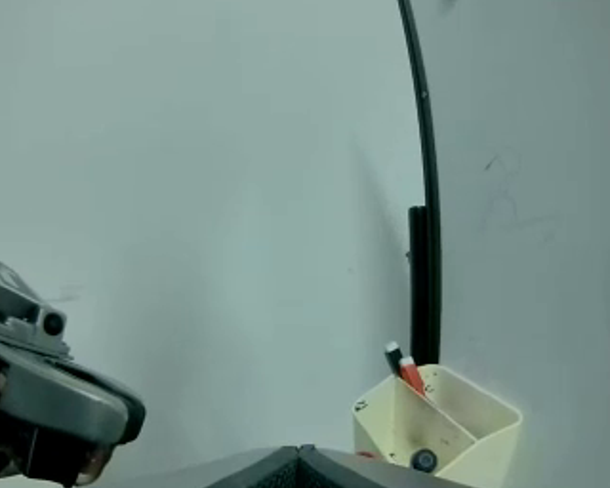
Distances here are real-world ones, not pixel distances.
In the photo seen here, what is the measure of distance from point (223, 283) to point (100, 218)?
332mm

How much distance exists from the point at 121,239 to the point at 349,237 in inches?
21.65

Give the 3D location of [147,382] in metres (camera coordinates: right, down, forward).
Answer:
(-0.387, 0.323, 0.593)

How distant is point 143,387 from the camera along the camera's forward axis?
1.930 ft

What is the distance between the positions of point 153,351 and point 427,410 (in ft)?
2.049

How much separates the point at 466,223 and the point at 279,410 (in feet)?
2.153

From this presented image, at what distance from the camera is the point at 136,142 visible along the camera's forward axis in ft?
2.052

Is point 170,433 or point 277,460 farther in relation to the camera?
point 170,433

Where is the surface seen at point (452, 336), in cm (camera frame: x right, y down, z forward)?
(14.5, 8.6, 25.2)

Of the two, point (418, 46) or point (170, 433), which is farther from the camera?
point (170, 433)

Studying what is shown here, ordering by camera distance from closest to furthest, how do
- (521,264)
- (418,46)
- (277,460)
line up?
(277,460)
(521,264)
(418,46)

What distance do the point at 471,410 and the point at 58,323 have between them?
13.63 inches

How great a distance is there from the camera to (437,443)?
0.183 m

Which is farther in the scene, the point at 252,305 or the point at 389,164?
the point at 389,164

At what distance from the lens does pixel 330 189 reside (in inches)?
28.57

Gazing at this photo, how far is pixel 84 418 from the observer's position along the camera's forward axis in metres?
0.099

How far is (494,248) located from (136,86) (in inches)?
31.73

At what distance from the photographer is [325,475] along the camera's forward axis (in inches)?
2.89

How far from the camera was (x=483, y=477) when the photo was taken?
0.482 ft

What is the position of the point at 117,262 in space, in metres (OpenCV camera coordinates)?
(-0.433, 0.029, 0.599)

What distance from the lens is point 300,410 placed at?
2.222 ft

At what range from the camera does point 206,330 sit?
0.637 meters

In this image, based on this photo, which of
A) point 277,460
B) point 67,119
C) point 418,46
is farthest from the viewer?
point 67,119
